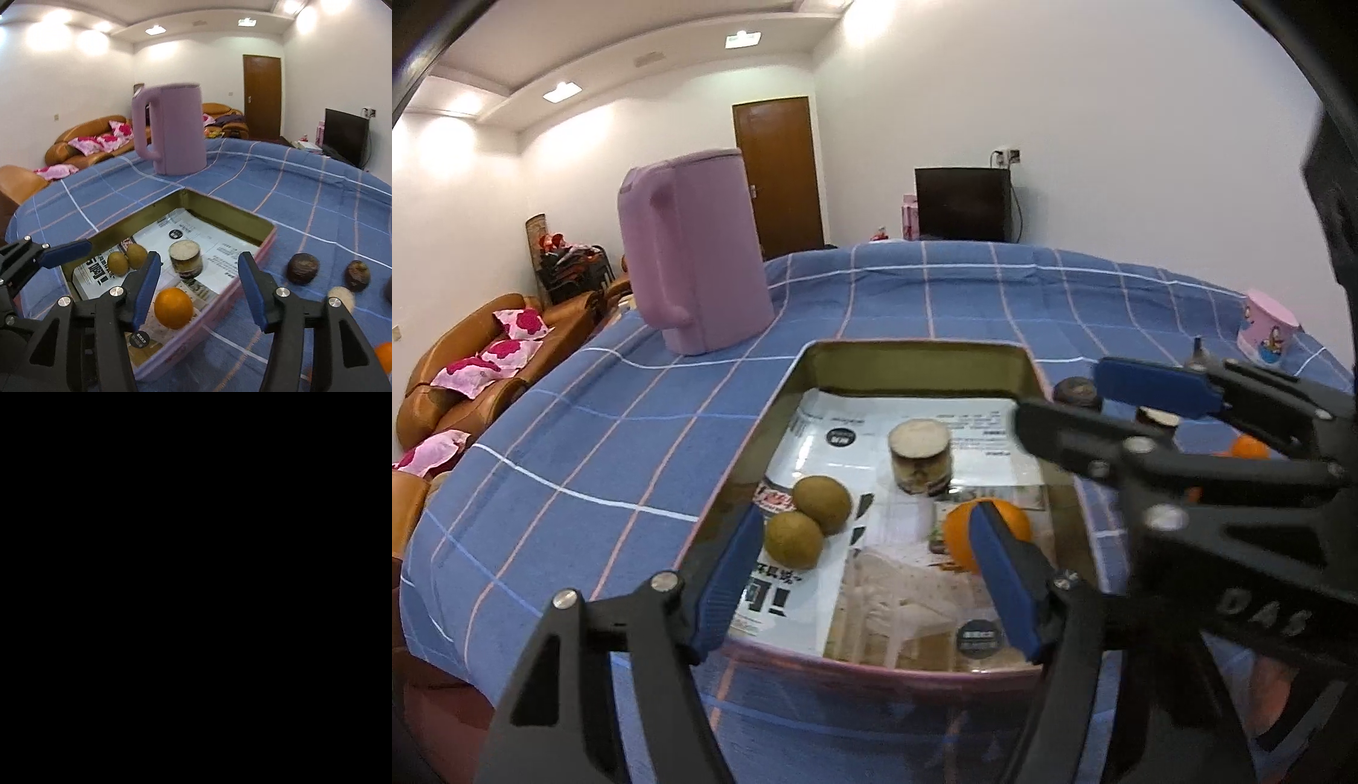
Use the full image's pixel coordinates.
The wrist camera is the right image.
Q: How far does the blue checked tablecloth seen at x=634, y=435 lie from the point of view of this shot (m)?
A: 0.252 metres
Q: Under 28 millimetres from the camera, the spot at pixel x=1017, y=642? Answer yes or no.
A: No
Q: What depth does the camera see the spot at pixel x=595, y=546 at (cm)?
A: 16.5 centimetres
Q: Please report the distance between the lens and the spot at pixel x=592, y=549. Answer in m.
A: 0.164 metres
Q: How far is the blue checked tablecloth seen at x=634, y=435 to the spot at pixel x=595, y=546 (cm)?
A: 10.9 centimetres
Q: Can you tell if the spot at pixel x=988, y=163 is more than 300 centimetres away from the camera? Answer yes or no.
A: No
